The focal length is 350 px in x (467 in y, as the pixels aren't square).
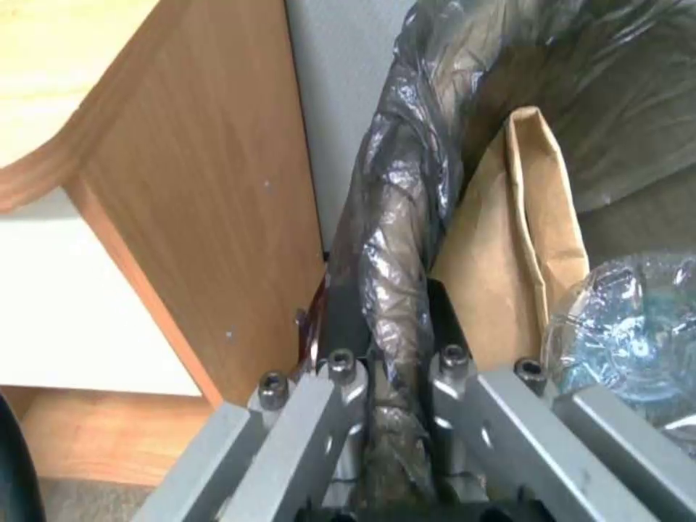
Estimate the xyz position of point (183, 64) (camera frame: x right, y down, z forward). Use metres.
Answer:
(-0.114, -0.104, 0.245)

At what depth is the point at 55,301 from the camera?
229 mm

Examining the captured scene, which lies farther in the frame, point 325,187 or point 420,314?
point 325,187

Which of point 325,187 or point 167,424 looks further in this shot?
point 325,187

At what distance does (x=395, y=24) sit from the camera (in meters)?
0.469

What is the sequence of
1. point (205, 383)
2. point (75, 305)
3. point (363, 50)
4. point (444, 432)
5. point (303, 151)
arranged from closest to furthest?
point (444, 432)
point (75, 305)
point (205, 383)
point (363, 50)
point (303, 151)

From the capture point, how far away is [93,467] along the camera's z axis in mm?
525

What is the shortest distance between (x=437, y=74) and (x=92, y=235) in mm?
181

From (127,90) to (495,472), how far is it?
0.218 m

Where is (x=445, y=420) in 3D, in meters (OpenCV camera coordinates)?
(0.028, 0.033, 0.099)

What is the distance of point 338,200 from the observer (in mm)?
667

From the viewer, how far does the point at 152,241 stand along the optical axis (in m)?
0.210

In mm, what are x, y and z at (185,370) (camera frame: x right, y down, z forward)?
(-124, 62, 271)

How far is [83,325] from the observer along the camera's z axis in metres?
0.244

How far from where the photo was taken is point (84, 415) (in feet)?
1.848

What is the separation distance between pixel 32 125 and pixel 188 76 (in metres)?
0.114

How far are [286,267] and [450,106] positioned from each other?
0.381m

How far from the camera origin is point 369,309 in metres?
0.112

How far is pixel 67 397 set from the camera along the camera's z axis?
0.583 m

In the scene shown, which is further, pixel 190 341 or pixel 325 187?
pixel 325 187

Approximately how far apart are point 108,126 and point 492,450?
0.201 meters

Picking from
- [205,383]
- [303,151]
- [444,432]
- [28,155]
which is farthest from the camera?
[303,151]

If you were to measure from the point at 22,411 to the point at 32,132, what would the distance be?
609 mm
